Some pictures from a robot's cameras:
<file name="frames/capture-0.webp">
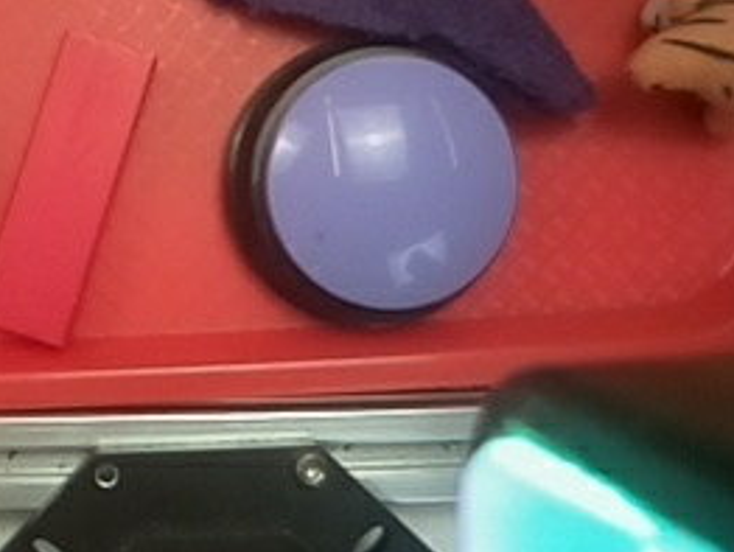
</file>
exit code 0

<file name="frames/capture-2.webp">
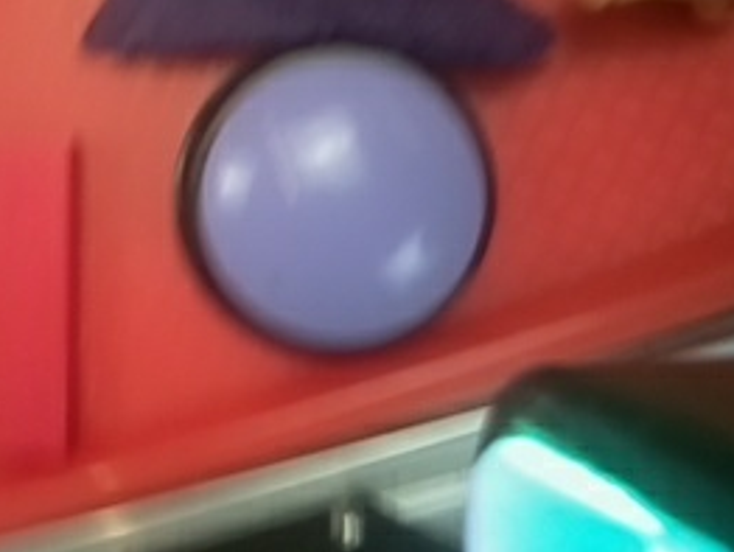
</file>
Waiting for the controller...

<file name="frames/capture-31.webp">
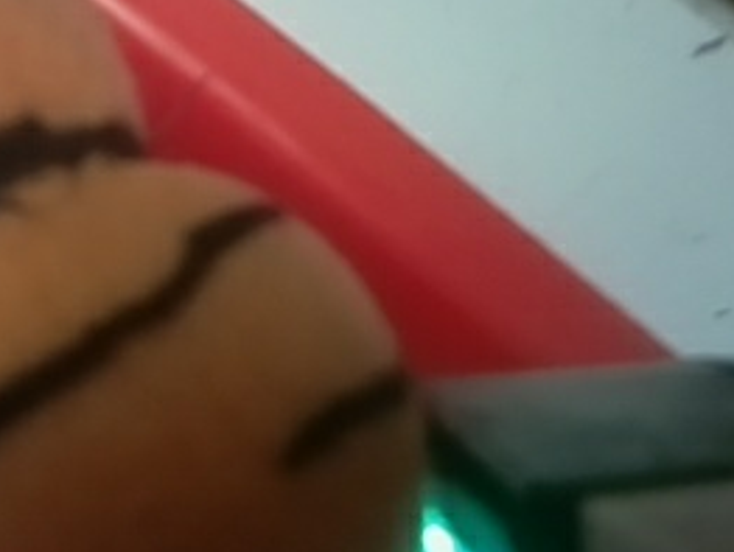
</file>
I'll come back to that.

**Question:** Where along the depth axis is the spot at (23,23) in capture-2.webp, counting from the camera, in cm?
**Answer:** 25.7 centimeters.

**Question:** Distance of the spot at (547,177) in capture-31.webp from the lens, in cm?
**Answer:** 11.9 centimeters.

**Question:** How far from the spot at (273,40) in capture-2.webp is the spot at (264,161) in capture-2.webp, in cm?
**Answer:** 3.9 centimeters.

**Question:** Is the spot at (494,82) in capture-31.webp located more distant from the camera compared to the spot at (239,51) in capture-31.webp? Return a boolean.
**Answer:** True

